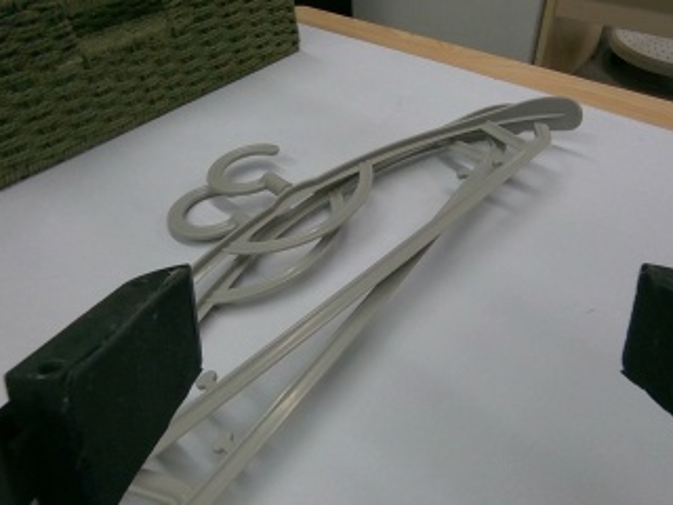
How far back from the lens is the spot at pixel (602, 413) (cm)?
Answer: ~20.5 centimetres
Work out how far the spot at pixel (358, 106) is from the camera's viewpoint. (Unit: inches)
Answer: ~17.0 inches
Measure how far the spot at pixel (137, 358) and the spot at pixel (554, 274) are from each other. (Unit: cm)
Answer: ~25.1 centimetres
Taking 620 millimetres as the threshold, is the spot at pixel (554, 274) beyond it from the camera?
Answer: no
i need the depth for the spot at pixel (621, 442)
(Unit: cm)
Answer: ~19.4 centimetres
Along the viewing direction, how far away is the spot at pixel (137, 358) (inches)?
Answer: ~2.9 inches
